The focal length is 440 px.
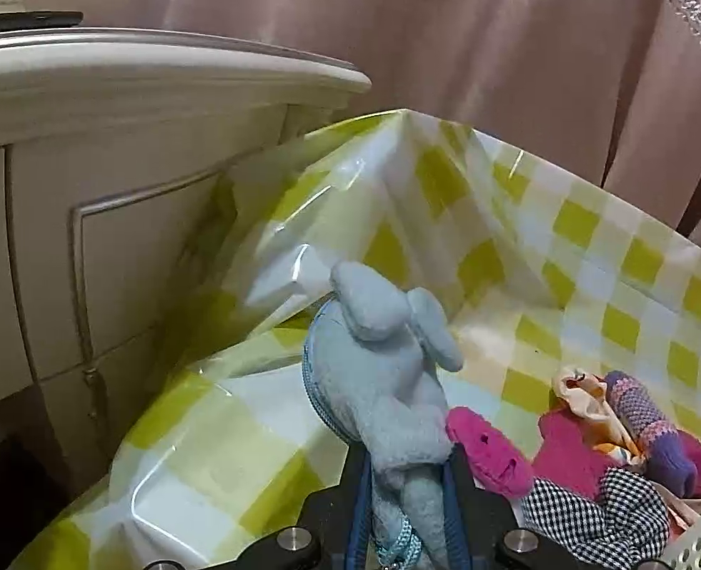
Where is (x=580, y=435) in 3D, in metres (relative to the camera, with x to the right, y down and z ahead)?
(0.174, 0.112, 0.287)

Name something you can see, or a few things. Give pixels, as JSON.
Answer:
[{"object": "grey-blue plush toy", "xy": [381, 360]}, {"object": "black-and-white checked cloth", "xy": [596, 517]}]

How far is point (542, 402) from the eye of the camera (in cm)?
34.6

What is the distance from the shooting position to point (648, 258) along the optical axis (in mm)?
514

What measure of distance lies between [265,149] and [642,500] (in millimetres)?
357

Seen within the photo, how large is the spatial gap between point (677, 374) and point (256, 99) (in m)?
0.58

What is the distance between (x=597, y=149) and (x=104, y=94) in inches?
23.53

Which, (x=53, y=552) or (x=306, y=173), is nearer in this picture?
(x=53, y=552)

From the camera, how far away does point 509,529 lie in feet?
0.24

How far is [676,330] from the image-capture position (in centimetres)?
48.9

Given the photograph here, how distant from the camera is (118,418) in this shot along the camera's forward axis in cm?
29.4

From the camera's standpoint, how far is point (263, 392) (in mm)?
229

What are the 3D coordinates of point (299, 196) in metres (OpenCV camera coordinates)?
(-0.035, -0.060, 0.292)

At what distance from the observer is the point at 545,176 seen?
1.836ft

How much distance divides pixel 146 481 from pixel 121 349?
0.445ft

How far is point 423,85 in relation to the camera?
1.983 feet

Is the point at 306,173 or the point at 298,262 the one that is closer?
the point at 298,262
